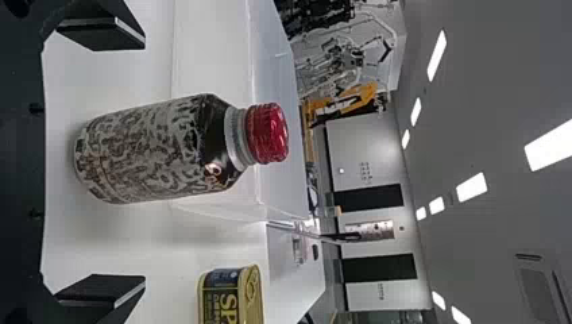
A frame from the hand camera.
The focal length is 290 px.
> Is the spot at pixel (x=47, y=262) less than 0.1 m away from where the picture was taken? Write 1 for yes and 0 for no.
0
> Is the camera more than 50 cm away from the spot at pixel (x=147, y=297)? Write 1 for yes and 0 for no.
0
